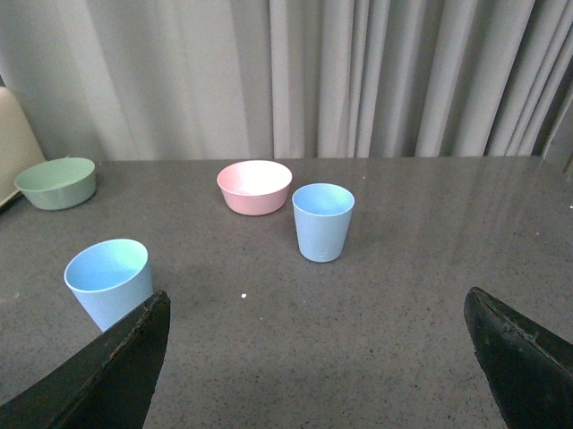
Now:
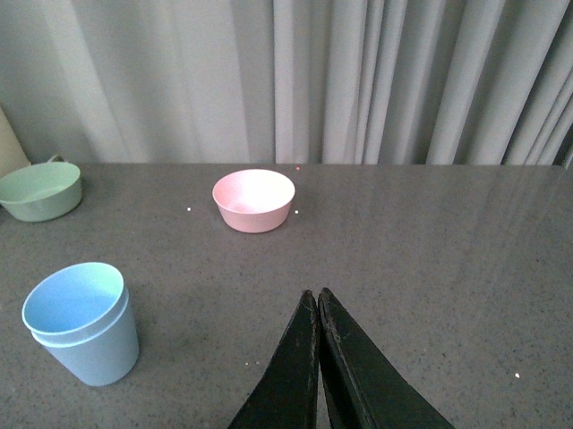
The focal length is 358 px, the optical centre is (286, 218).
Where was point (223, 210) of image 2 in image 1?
[227, 194]
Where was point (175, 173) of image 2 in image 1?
[180, 168]
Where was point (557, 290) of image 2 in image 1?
[531, 257]
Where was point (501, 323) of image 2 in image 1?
[480, 283]
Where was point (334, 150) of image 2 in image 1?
[328, 145]
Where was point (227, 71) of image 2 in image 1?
[229, 72]
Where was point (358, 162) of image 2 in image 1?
[351, 155]
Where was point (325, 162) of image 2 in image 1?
[320, 156]
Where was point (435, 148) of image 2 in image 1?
[422, 142]
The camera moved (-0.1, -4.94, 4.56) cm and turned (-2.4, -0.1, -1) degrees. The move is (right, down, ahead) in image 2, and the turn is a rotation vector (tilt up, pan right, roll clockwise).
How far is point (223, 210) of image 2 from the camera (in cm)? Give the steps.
In image 1: (227, 194)
Lens distortion: small
Without the rotation = (227, 194) rotated by (2.4, 0.1, 1) degrees = (228, 178)
Parallax in y = 178 - 210 = -32 px
Pixels from centre = 178 - 218 = -40 px
Depth = (focal length · move down - pixels from centre · move ahead) / parallax = (358 · (-4.94) - (-40) · 4.56) / (-32) = (-1768.52 - (-182.4)) / (-32) = -1586.12 / (-32) = 49.6 cm
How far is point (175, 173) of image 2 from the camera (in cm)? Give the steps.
In image 1: (180, 168)
Lens distortion: small
Without the rotation = (180, 168) rotated by (2.4, 0.1, 1) degrees = (181, 151)
Parallax in y = 151 - 173 = -22 px
Pixels from centre = 151 - 218 = -67 px
Depth = (focal length · move down - pixels from centre · move ahead) / parallax = (358 · (-4.94) - (-67) · 4.56) / (-22) = (-1768.52 - (-305.52)) / (-22) = -1463 / (-22) = 66.5 cm
